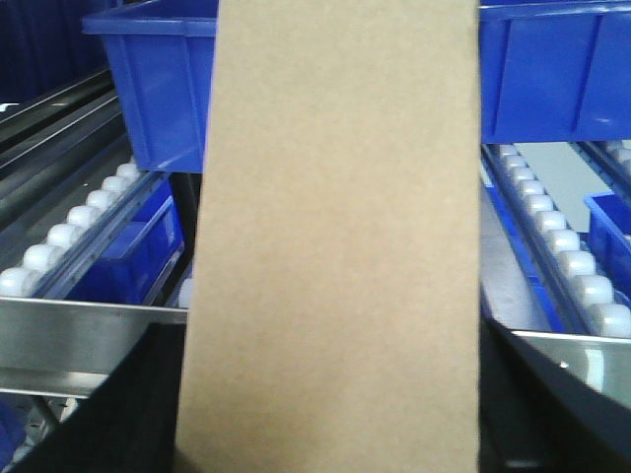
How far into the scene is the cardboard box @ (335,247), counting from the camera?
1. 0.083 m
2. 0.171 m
1
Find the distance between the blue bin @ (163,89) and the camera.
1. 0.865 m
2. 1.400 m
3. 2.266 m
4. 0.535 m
4
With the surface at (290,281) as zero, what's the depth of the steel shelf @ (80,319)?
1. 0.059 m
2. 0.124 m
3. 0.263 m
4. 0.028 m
3
